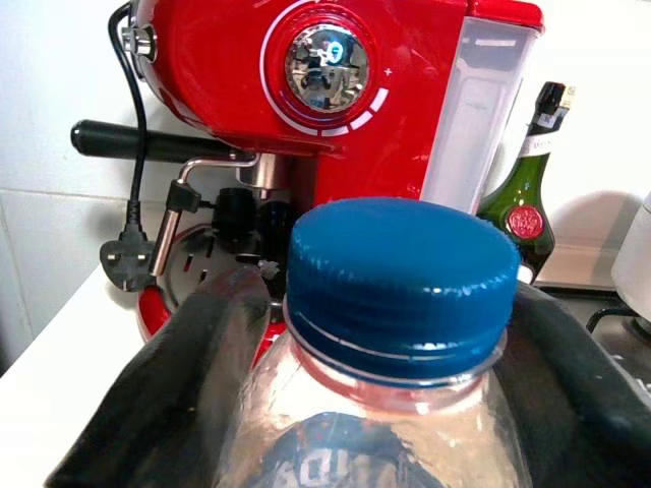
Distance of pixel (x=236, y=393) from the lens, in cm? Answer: 7.3 cm.
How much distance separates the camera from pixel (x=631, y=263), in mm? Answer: 408 mm.
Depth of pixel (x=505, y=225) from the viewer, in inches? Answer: 16.2 in.
